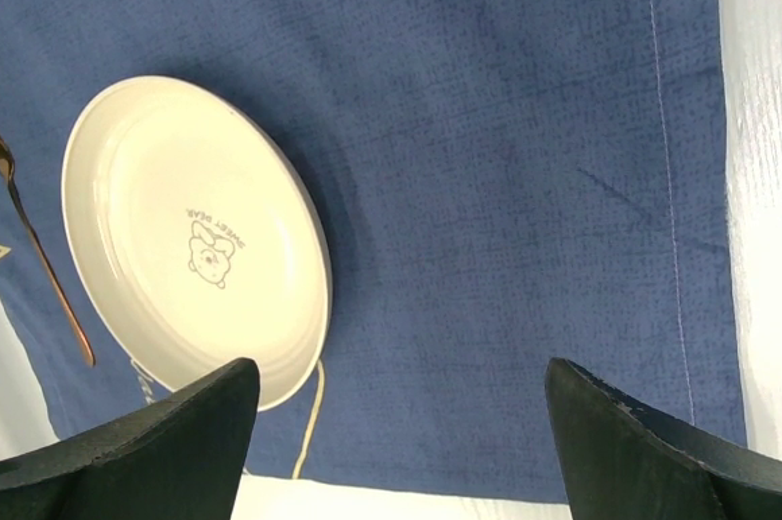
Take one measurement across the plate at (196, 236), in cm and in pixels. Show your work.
Physical size: about 19.6 cm
Edge pixels: (105, 89), (289, 397)
Size in the image = sqrt((289 - 105)^2 + (397 - 89)^2) = 359 px
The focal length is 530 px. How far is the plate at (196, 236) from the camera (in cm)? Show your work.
Depth = focal length * physical size / size in the image = 530 * 19.6 / 359 = 28.9 cm
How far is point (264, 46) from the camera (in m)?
0.26
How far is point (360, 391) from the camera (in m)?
0.31
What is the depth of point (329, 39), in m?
0.25
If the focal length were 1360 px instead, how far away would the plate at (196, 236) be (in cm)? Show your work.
Depth = focal length * physical size / size in the image = 1360 * 19.6 / 359 = 74.3 cm
